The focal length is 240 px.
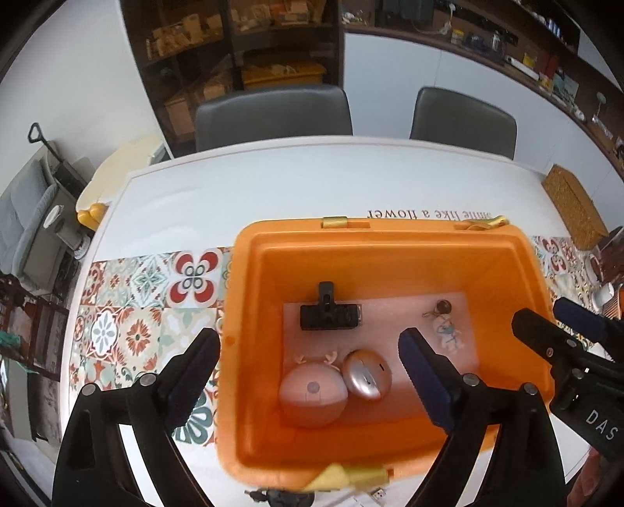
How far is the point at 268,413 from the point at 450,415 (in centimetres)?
16.6

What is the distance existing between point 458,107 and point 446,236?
21.43 inches

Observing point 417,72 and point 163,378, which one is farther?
point 417,72

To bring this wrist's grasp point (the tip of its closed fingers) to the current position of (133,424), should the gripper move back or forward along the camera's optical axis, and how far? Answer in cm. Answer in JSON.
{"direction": "back", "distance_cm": 8.6}

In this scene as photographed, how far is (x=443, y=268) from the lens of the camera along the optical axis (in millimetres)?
228

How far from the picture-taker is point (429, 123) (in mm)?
484

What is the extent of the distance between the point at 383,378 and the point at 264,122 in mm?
556

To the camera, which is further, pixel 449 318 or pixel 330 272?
pixel 449 318

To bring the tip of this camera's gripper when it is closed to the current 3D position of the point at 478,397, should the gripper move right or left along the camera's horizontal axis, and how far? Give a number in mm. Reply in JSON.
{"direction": "right", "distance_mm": 57}

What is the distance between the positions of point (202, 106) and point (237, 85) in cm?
50.0

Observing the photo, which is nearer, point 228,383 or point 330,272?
point 228,383

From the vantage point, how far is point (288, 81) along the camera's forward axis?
0.809 m

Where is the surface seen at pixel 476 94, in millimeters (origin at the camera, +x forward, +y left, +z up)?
(674, -762, 779)

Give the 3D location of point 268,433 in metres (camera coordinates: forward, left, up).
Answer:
(0.166, 0.035, -0.143)

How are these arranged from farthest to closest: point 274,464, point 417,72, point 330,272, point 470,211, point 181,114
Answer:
point 181,114 → point 417,72 → point 470,211 → point 330,272 → point 274,464

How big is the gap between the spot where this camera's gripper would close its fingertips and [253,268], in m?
0.075

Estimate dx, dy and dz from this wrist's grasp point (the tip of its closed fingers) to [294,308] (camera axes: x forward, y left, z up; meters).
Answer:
(0.162, 0.018, -0.019)

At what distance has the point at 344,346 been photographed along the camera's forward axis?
269 millimetres

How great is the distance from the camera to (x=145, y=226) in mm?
396

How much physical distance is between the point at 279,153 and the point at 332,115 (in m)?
0.158

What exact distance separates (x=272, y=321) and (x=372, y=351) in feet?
0.370

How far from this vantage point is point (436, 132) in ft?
1.635

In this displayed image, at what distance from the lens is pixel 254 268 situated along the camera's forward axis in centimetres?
18.3

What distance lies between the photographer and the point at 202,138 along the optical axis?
1.602 feet

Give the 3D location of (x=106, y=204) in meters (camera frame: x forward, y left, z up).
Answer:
(0.831, 0.990, 0.299)

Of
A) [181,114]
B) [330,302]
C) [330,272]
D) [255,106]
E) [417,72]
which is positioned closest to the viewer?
[330,272]

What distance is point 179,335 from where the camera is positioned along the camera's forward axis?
29.1 centimetres
